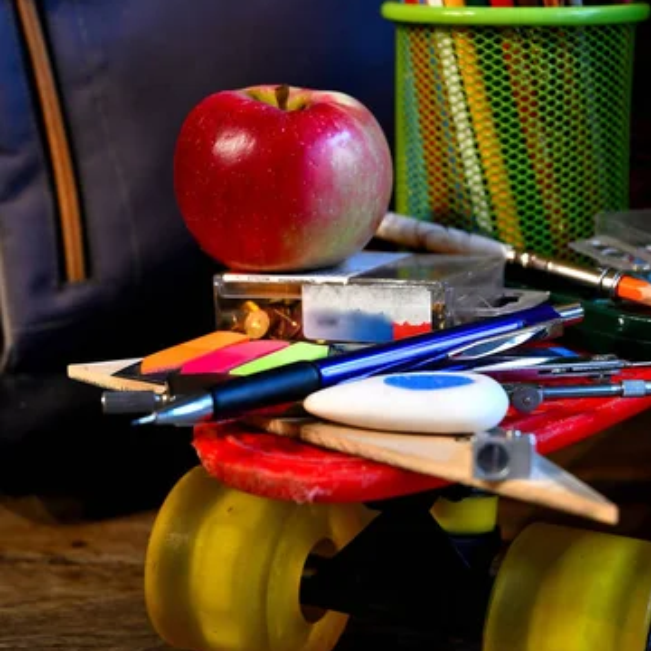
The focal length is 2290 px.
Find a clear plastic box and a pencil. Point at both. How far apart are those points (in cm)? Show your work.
Clear plastic box: pixel (369, 299), depth: about 69.7 cm
Pencil: pixel (438, 2), depth: about 75.4 cm
Gap across the image: about 9.9 cm
Depth gap = 75.4 - 69.7 = 5.7 cm
Straight-line distance = sqrt(gap across the image^2 + depth gap^2) = sqrt(9.9^2 + 5.7^2) = 11.4 cm
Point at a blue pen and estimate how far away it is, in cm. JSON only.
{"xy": [353, 367], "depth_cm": 65.3}
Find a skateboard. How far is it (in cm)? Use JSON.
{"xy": [427, 572], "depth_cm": 68.4}
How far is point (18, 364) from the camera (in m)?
0.795
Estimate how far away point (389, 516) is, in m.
0.692
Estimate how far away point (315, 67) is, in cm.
83.3
